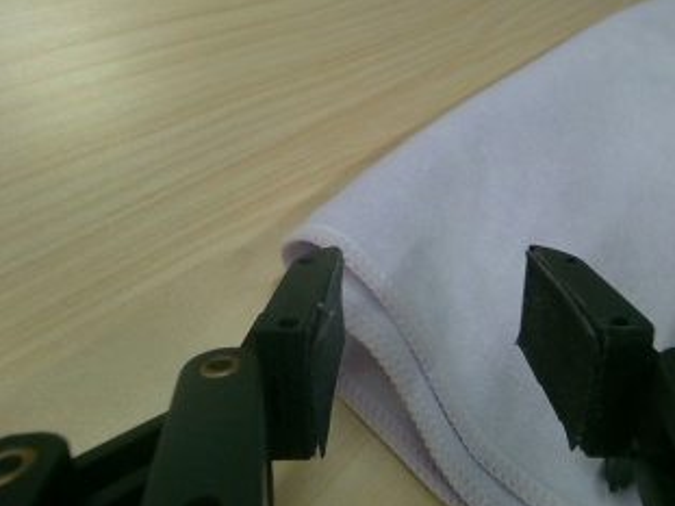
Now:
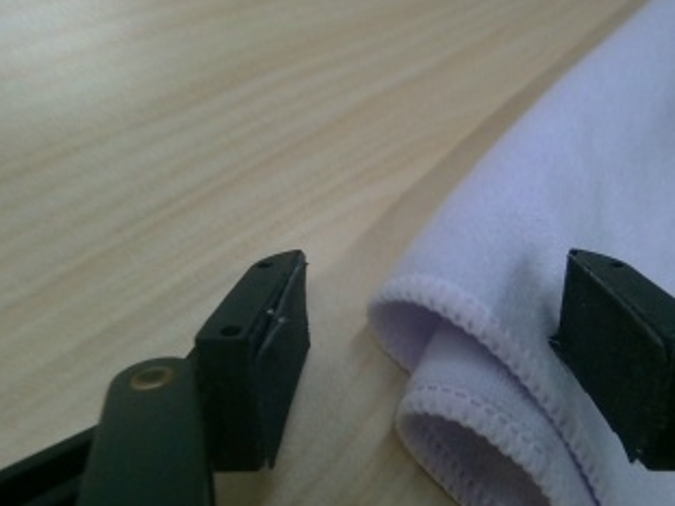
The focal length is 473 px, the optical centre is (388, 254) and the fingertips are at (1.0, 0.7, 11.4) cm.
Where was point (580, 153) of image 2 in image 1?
[468, 151]
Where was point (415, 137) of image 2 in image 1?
[349, 153]
